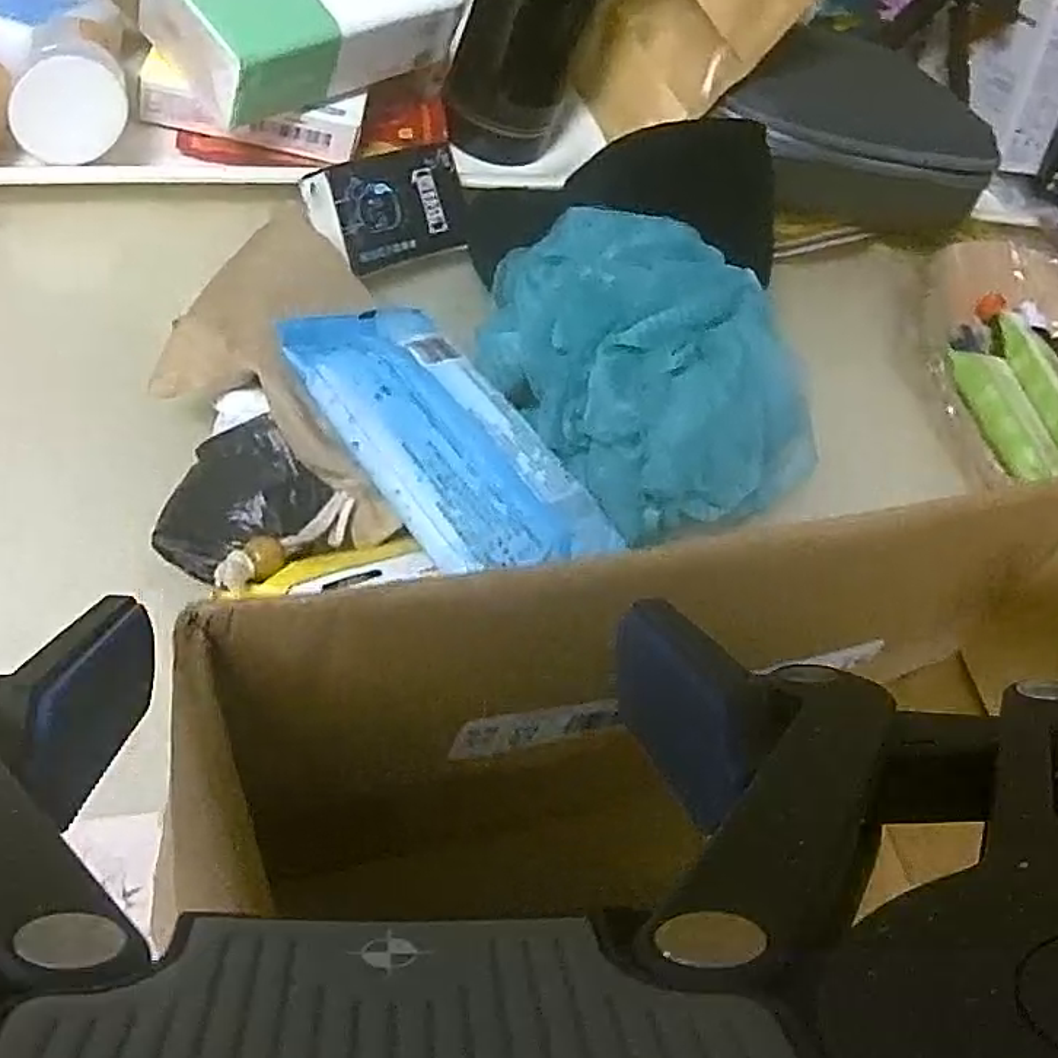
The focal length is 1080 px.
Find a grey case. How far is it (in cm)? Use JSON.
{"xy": [863, 130], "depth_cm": 55.2}
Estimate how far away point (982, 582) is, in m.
0.272
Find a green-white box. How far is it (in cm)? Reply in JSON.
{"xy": [293, 21], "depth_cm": 47.0}
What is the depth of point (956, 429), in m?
0.512
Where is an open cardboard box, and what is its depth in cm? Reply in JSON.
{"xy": [542, 640], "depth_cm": 20.9}
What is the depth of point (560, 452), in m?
0.380
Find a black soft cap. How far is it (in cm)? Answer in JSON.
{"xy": [681, 196], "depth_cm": 43.6}
